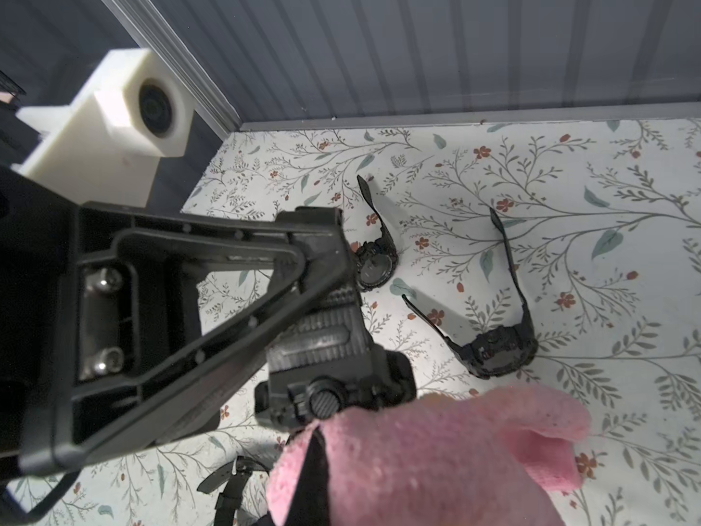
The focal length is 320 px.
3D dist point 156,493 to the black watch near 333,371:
15.3 in
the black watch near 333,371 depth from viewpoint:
3.7 in
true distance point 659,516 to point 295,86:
24.6 in
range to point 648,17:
11.8 in
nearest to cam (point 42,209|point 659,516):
point 42,209
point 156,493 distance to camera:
13.8 in
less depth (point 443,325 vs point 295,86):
point 443,325
